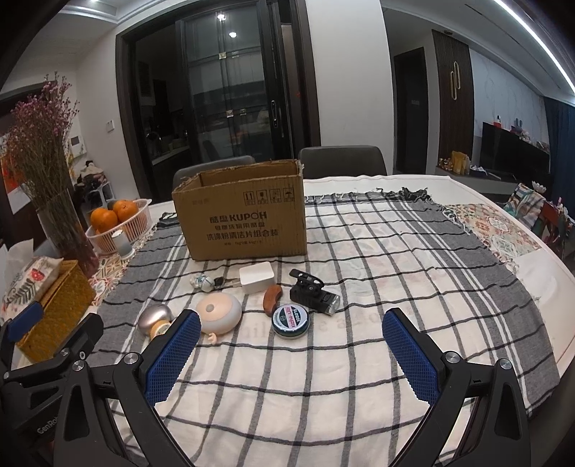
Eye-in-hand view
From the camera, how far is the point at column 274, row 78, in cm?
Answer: 129 cm from the camera.
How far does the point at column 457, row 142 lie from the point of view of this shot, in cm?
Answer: It's 208 cm away.
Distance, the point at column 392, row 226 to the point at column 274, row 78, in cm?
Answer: They're about 150 cm apart.
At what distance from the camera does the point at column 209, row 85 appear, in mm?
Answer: Roughly 1269 mm from the viewpoint.
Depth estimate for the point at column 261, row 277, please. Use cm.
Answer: That's 35 cm.
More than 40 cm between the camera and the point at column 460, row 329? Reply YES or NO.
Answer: NO
